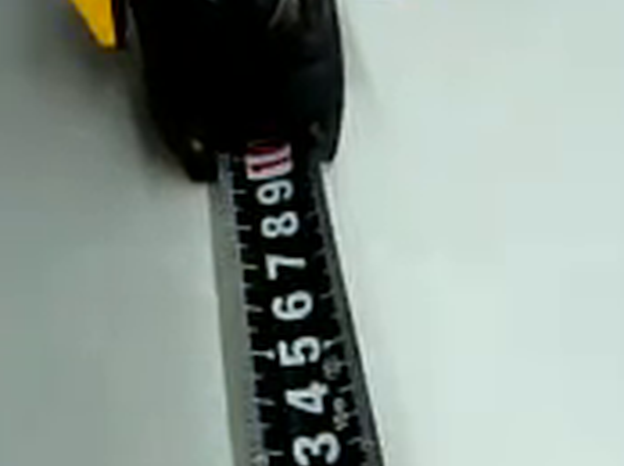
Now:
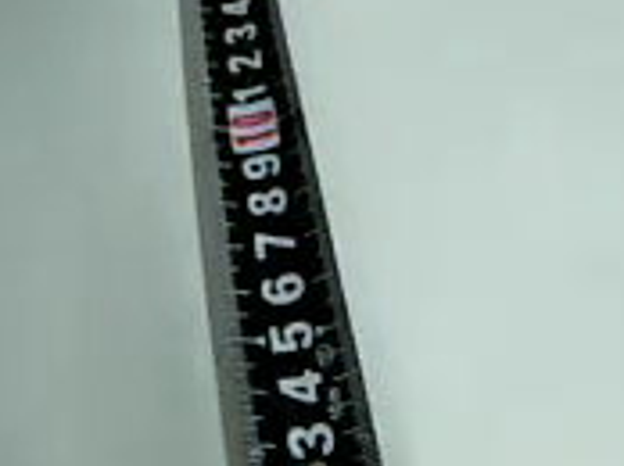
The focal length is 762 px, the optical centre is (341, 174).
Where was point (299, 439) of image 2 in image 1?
moved
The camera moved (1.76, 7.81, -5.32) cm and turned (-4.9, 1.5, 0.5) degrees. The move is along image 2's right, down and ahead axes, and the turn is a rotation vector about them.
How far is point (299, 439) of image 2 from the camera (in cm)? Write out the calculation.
Same point in image 1: it moved, so can't triangulate
Estimated depth ≈ 13.1 cm
